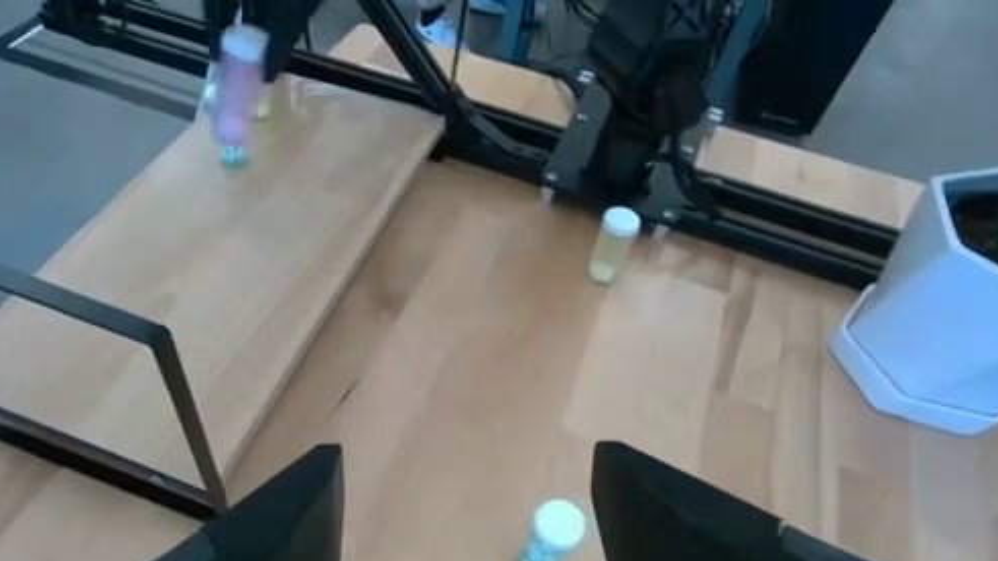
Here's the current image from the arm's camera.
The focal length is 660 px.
<question>Which way could the pink bottle at (x=242, y=37) slide in the image and risk hitting the whitish medicine bottle at (x=620, y=222), right or left?
(a) left (b) right</question>
<answer>b</answer>
<question>After rotating this photo by 360 degrees, is the pink bottle at (x=242, y=37) to the right or left of the whitish medicine bottle at (x=620, y=222)?
(a) left (b) right</question>
<answer>a</answer>
<question>If the items were listed from top to bottom as they appear in the image, would the whitish medicine bottle at (x=620, y=222) come before the pink bottle at (x=242, y=37)?
(a) no (b) yes</question>
<answer>a</answer>
<question>Does the whitish medicine bottle at (x=620, y=222) fall short of being as close to the camera as the pink bottle at (x=242, y=37)?
(a) no (b) yes</question>
<answer>b</answer>
